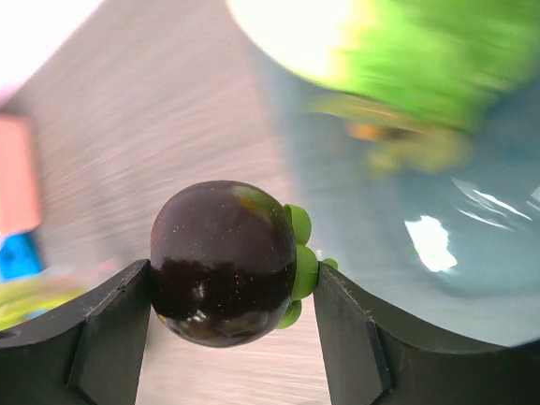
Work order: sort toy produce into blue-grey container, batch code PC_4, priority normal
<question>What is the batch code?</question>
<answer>The batch code is PC_4.</answer>
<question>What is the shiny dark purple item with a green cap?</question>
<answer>It looks like a toy eggplant or a similar dark fruit.</answer>
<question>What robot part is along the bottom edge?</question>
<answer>Gripper</answer>
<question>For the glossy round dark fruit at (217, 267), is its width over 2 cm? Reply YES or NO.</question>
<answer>YES.</answer>
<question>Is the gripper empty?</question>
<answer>No, it's holding something.</answer>
